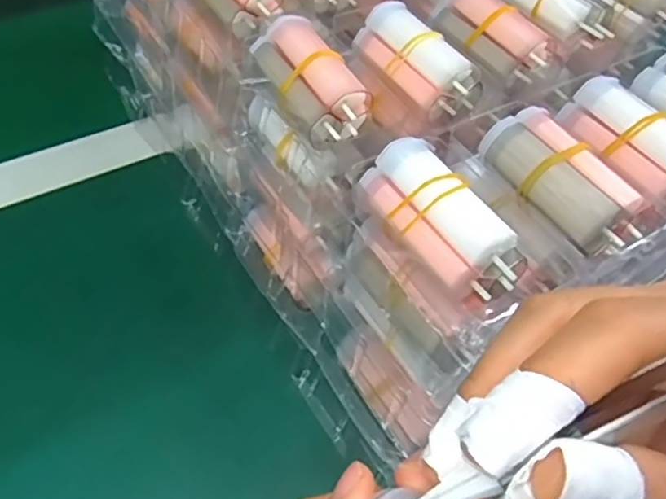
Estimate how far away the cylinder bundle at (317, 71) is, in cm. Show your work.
Opposite edges: (271, 22), (356, 136)
Actual size ≈ 6.7 cm
Size in the image = √((356 − 271)² + (136 − 22)²) = 142 px
Focal length ≈ 620 px
Depth = focal length × actual size ÷ size in the image = 620 × 6.7 ÷ 142 = 29.3 cm
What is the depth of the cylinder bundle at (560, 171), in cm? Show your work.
Opposite edges: (492, 125), (612, 234)
Actual size ≈ 6.6 cm
Size in the image = √((612 − 492)² + (234 − 125)²) = 162 px
Depth = focal length × actual size ÷ size in the image = 620 × 6.6 ÷ 162 = 25.3 cm
